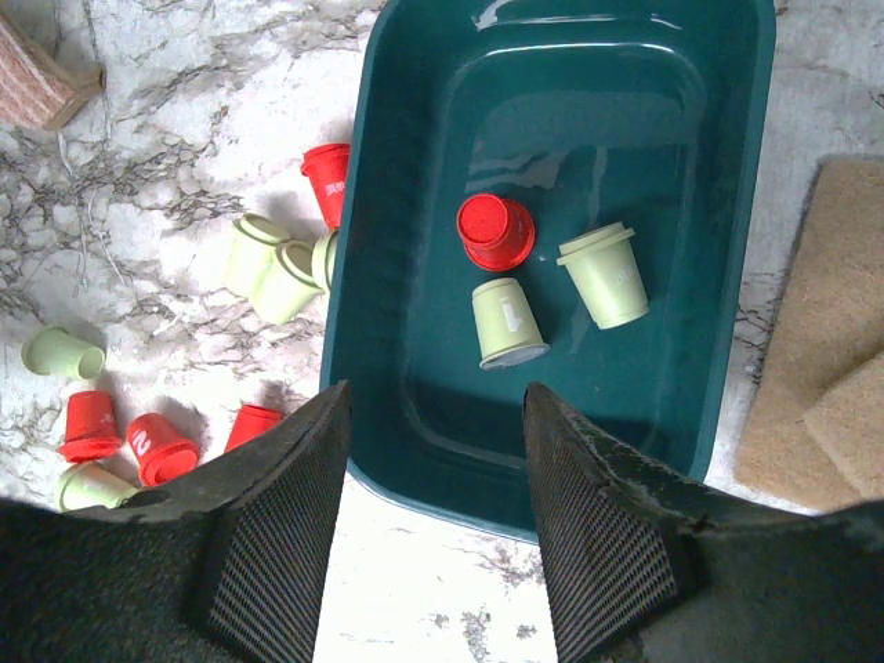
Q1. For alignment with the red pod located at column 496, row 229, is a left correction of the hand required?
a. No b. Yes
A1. a

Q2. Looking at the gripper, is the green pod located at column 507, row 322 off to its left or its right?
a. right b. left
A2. a

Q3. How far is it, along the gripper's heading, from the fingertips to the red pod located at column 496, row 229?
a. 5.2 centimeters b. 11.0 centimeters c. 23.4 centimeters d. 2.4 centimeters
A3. b

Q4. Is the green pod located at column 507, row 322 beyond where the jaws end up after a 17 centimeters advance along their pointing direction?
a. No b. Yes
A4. a

